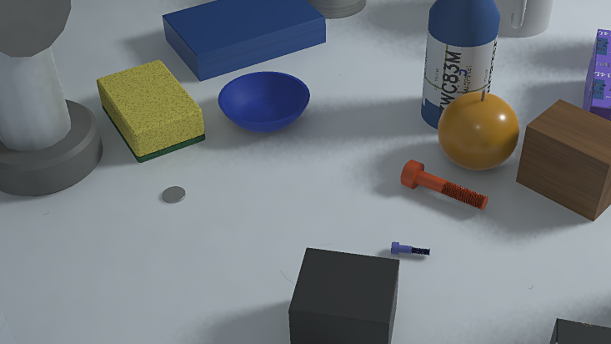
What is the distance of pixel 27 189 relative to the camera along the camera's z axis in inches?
25.62

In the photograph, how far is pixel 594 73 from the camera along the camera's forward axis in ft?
2.217

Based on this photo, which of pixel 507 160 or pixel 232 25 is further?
pixel 232 25

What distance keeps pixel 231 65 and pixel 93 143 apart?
18.2 centimetres

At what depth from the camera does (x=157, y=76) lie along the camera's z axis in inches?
28.88

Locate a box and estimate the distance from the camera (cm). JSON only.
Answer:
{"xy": [243, 30], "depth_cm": 80.1}

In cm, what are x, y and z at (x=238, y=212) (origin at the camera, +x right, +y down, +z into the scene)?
(-5.5, 3.3, 63.9)

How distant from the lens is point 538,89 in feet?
2.495

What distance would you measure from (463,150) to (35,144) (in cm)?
35.3

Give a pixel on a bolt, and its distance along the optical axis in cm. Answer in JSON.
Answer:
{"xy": [408, 249], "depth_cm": 59.3}

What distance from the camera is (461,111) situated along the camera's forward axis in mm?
639

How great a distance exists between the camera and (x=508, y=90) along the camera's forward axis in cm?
76.1

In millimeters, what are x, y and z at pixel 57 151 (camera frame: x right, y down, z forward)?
(-207, -17, 650)

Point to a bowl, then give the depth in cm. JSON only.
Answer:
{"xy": [263, 100], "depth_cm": 75.0}

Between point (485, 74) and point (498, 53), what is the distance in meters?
0.147

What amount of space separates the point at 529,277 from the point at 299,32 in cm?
36.7

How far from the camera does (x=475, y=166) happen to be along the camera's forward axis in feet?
2.126

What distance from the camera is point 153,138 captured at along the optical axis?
68.1 centimetres
